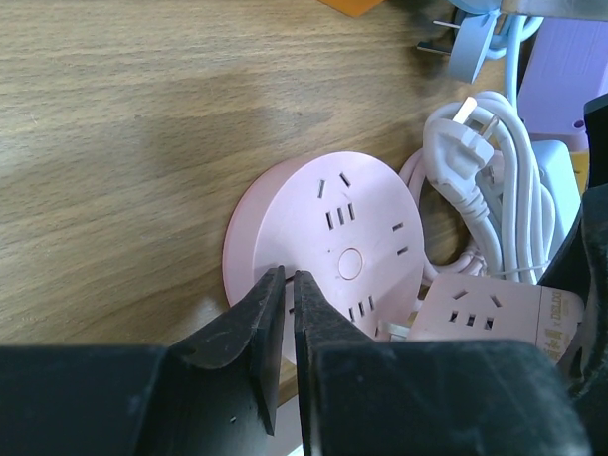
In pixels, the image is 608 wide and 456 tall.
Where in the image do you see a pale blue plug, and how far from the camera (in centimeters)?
(471,49), 20.6 centimeters

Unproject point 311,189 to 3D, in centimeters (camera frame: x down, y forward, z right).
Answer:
(-1.6, 16.3, 0.3)

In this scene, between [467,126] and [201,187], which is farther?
[467,126]

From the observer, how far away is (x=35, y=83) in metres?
0.130

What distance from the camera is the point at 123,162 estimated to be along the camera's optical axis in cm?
14.6

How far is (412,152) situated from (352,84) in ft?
0.190

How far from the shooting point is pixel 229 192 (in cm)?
17.0

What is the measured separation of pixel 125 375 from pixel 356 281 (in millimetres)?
147

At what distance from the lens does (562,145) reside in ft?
0.779

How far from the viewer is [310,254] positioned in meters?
0.164

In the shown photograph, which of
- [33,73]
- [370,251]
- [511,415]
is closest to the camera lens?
[511,415]

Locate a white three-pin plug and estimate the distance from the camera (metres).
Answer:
(461, 153), 0.197 metres

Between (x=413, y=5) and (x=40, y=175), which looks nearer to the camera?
(x=40, y=175)

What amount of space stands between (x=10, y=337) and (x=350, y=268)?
130mm

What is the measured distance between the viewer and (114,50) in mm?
142

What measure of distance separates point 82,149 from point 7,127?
0.022 m

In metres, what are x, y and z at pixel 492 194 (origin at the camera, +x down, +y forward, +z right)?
(-0.019, 0.224, 0.109)

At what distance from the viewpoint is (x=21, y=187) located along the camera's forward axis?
0.422 ft

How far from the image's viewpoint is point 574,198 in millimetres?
243
